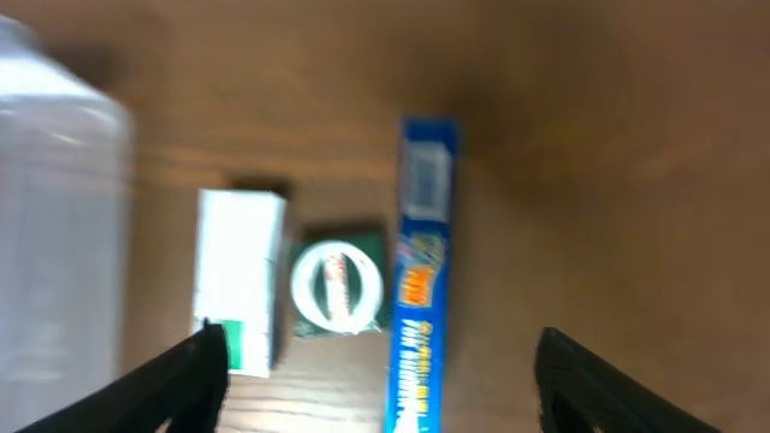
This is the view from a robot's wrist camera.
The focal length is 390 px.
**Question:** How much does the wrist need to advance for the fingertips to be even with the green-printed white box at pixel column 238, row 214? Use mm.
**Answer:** 163 mm

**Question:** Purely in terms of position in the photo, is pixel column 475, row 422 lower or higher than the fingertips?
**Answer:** lower

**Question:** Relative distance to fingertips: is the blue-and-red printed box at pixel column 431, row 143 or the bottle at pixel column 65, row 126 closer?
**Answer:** the blue-and-red printed box

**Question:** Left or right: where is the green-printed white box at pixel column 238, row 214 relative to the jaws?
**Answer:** left

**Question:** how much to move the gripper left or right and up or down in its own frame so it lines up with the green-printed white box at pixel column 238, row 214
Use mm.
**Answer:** left 96 mm and down 36 mm

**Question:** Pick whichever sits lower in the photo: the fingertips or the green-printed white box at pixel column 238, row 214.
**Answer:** the fingertips

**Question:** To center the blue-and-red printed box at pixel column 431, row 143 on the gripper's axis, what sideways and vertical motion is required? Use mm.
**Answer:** right 22 mm and up 26 mm

